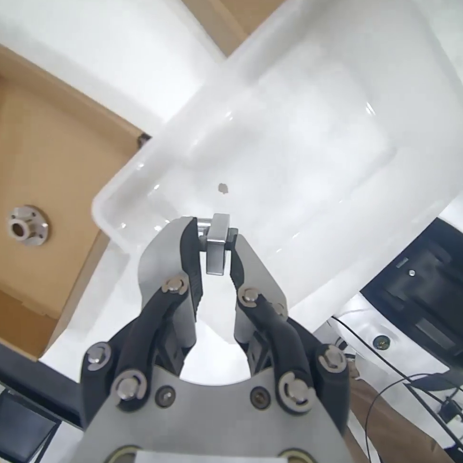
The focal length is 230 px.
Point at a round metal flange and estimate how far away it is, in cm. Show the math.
Pixel: (27, 222)
Endpoints: (7, 225), (48, 225)
Apparent size = 48 - 7 = 41 px
Physical size ≈ 5.1 cm
Distance = focal length · physical size / apparent size = 230 · 5.1 / 41 = 28.6 cm
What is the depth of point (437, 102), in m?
0.23
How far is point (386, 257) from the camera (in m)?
0.29
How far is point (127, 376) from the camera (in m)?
0.06
